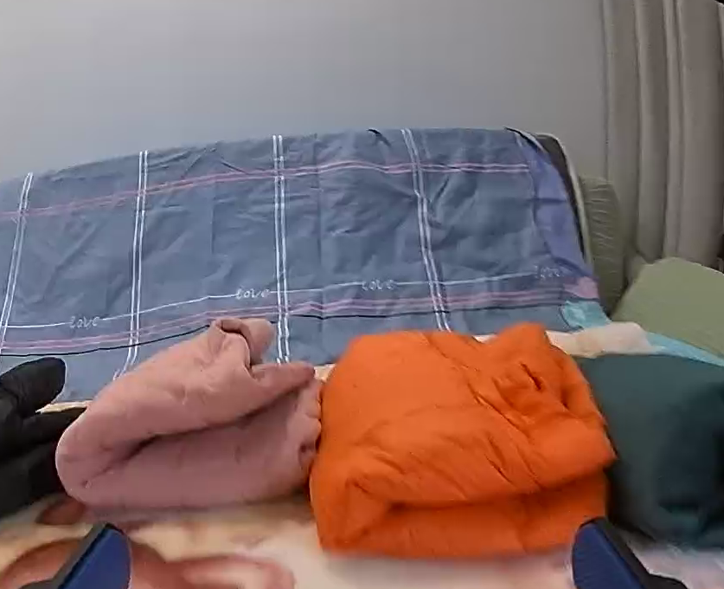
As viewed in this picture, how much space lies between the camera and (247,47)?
1.24 metres

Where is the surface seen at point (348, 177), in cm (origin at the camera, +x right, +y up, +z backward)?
(-3.0, 25.9, -115.5)

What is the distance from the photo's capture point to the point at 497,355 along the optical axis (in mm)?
462

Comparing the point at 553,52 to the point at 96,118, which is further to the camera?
the point at 553,52

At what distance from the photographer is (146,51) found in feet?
3.92

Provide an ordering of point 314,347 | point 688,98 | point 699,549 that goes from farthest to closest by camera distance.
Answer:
point 688,98
point 314,347
point 699,549

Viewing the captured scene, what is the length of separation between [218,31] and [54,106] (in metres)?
0.46

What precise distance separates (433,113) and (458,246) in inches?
17.34

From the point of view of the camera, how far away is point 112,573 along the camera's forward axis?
0.301 feet

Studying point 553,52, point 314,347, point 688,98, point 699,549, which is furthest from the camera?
point 553,52

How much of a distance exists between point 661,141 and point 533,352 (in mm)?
1118

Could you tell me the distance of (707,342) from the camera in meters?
0.81

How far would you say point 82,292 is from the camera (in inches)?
40.02

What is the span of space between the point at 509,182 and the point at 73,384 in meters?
1.02

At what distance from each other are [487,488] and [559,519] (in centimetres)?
6.0

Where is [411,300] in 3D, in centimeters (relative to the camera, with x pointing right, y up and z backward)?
(9.8, -1.2, -105.8)

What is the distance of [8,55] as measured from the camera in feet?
3.65

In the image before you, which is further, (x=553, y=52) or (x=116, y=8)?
(x=553, y=52)

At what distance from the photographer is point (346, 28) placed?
1.27 metres

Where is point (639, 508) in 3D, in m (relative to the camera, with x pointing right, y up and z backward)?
(0.189, -0.137, -0.302)

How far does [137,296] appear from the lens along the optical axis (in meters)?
1.03

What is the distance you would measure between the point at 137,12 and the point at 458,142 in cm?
89.1

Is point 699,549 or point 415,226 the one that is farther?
point 415,226
